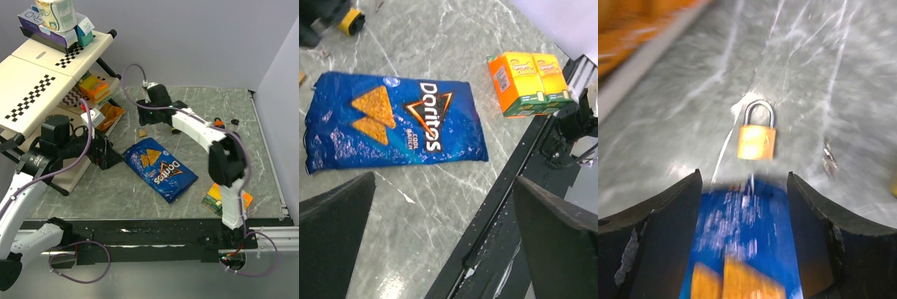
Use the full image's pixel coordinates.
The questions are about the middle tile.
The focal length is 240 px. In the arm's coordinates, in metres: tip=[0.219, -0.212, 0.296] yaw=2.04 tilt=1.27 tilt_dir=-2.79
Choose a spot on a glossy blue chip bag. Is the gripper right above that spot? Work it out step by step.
Glossy blue chip bag: at (398, 121)
Spot straight below the gripper: (390, 218)
Error right in the image ≈ -0.007 m (as if seen from straight overhead; perspective puts the point's pixel right of the landing spot)
Error up in the image ≈ 0.157 m
Image right, in the arm's axes = (cos(yaw), sin(yaw)) = (cos(2.04), sin(2.04)) = (-0.452, 0.892)
Image up, in the arm's axes = (-sin(yaw), cos(yaw)) = (-0.892, -0.452)
Move = error right * image right + error up * image up = -0.007 * (-0.452, 0.892) + 0.157 * (-0.892, -0.452) = (-0.137, -0.077) m
New position = tip + move = (0.219, -0.212) + (-0.137, -0.077) = (0.082, -0.289) m
Distance to move = sqrt((-0.137)^2 + (-0.077)^2) = 0.157 m
Lined up (within 0.02 m)? 0.157 >= 0.02, so no
